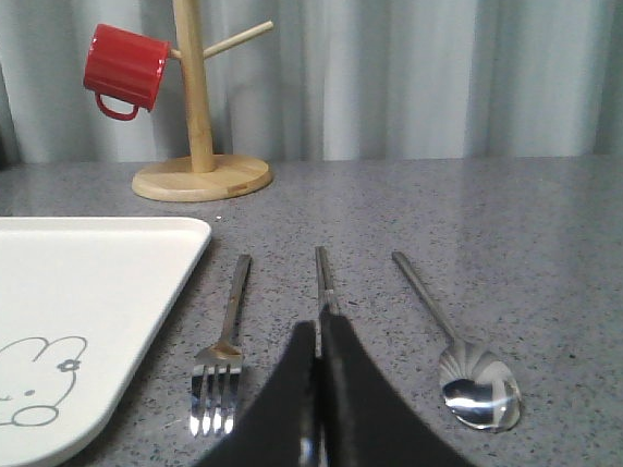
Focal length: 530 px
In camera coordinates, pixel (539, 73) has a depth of 24.7 inches.
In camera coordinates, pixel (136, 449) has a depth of 9.3 inches.
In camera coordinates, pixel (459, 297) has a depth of 13.7 inches.
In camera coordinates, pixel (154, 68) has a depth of 19.7 inches.
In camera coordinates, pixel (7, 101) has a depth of 26.1 inches.
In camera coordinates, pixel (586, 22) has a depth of 23.5 inches.
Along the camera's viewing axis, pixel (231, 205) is 20.4 inches out.
